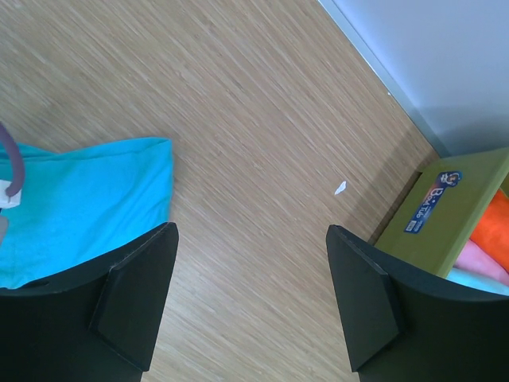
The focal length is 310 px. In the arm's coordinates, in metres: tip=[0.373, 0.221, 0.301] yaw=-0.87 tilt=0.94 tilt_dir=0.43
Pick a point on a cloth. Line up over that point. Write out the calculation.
Cloth: at (91, 199)
Spot straight below the gripper: (179, 207)
Offset right in the image ≈ -0.105 m
Offset up in the image ≈ 0.010 m
Image right, in the arm's axes = (cos(yaw), sin(yaw)) = (cos(-0.87), sin(-0.87)) = (0.645, -0.764)
Image up, in the arm's axes = (-sin(yaw), cos(yaw)) = (0.764, 0.645)
Move = offset right × image right + offset up × image up = -0.105 × (0.645, -0.764) + 0.010 × (0.764, 0.645) = (-0.060, 0.087) m
Goal = tip + move = (0.373, 0.221) + (-0.060, 0.087) = (0.313, 0.308) m
Length of the move = √((-0.060)² + 0.087²) = 0.106 m
Lined up before the move (within 0.02 m)? 0.106 ≥ 0.02, so no
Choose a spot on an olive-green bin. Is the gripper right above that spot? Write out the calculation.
Olive-green bin: at (432, 250)
Spot straight below the gripper: (179, 207)
Offset right in the image ≈ 0.297 m
Offset up in the image ≈ -0.050 m
Image right, in the arm's axes = (cos(yaw), sin(yaw)) = (cos(-0.87), sin(-0.87)) = (0.645, -0.764)
Image up, in the arm's axes = (-sin(yaw), cos(yaw)) = (0.764, 0.645)
Move = offset right × image right + offset up × image up = 0.297 × (0.645, -0.764) + (-0.050) × (0.764, 0.645) = (0.153, -0.259) m
Goal = tip + move = (0.373, 0.221) + (0.153, -0.259) = (0.526, -0.038) m
Length of the move = √(0.153² + (-0.259)²) = 0.301 m
Lined up (within 0.02 m)? 0.301 ≥ 0.02, so no
